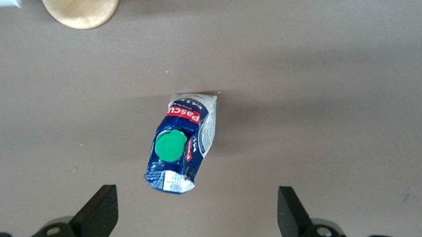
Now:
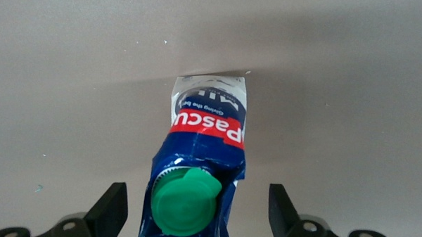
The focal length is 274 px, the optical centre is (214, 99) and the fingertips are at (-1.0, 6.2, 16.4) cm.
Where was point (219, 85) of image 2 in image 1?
[194, 97]
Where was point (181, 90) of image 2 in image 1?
[173, 100]
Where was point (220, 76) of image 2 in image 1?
[199, 94]
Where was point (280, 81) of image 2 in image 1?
[240, 99]
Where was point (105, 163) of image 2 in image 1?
[122, 152]
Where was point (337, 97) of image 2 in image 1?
[279, 110]
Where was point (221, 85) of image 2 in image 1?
[196, 97]
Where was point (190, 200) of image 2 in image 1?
[172, 144]
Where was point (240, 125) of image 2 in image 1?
[200, 115]
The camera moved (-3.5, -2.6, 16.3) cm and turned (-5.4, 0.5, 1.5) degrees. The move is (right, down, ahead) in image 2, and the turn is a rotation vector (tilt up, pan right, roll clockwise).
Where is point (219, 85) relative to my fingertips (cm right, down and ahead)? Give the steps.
Same point in image 1: (194, 97)
Lens distortion: small
Without the rotation = (194, 97) rotated by (5.4, -0.5, -1.5) degrees = (191, 72)
Parallax in x = 191 - 219 = -28 px
Pixels from centre = 191 - 214 = -23 px
Depth = (focal length × move right - pixels from centre × move ahead) / parallax = (274 × (-3.5) - (-23) × 16.3) / (-28) = (-959 - (-374.9)) / (-28) = -584.1 / (-28) = 20.9 cm
Right of the camera = (x - centre x) × depth / focal length = (219 - 214) × 20.9 / 274 = 0.4 cm
Down from the camera = (y - centre y) × depth / focal length = (85 - 99) × 20.9 / 274 = -1.1 cm
From the fingertips = (right, down, depth) - fingertips = (0.4, -1.1, 20.9) - (-1.0, 6.2, 16.4) = (1.4, -7.3, 4.5) cm
If I closed now, would that point be between the fingertips? no
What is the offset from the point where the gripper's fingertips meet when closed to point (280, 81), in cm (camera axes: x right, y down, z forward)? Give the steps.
Same point in image 1: (240, 99)
Lens distortion: small
Without the rotation = (240, 99) rotated by (5.4, -0.5, -1.5) degrees = (237, 72)
Parallax in x = 237 - 280 = -43 px
Pixels from centre = 237 - 214 = 23 px
Depth = (focal length × move right - pixels from centre × move ahead) / parallax = (274 × (-3.5) - 23 × 16.3) / (-43) = (-959 - 374.9) / (-43) = -1333.9 / (-43) = 31.0 cm
Right of the camera = (x - centre x) × depth / focal length = (280 - 214) × 31.0 / 274 = 7.5 cm
Down from the camera = (y - centre y) × depth / focal length = (81 - 99) × 31.0 / 274 = -2.0 cm
From the fingertips = (right, down, depth) - fingertips = (7.5, -2.0, 31.0) - (-1.0, 6.2, 16.4) = (8.5, -8.2, 14.6) cm
If I closed now, would that point be between the fingertips? no
